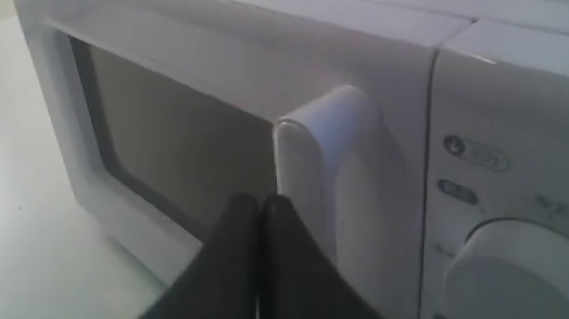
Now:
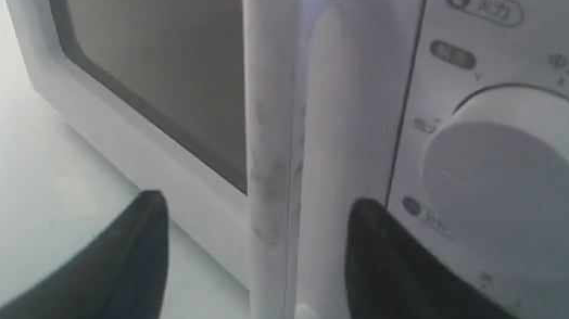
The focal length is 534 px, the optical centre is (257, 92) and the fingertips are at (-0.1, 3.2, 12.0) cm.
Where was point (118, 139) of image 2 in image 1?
[161, 250]
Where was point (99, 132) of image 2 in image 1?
[142, 244]
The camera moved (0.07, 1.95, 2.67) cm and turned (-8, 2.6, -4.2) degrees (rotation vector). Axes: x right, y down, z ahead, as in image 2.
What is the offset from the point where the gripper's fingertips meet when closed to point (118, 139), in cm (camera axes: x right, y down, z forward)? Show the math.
Same point in image 1: (161, 250)
Lens distortion: small
Without the rotation = (161, 250) rotated by (8, -2.6, 4.2) degrees = (131, 165)
Shift in y = 165 − 139 = 26 px
Pixels from centre = 165 − 92 = 73 px
Depth = (focal length × move down − pixels from centre × move ahead) / shift = (534 × 1.95 − 73 × 2.67) / 26 = (1041.3 − 194.91) / 26 = 846.39 / 26 = 32.6 cm
Right of the camera = (x − centre x) × depth / focal length = (118 − 257) × 32.6 / 534 = -8.5 cm
Down from the camera = (y − centre y) × depth / focal length = (139 − 92) × 32.6 / 534 = 2.9 cm
Offset = (right, down, depth) − fingertips = (-8.5, 2.9, 32.6) − (-0.1, 3.2, 12.0) = (-8.4, -0.3, 20.6) cm
Between the fingers? no
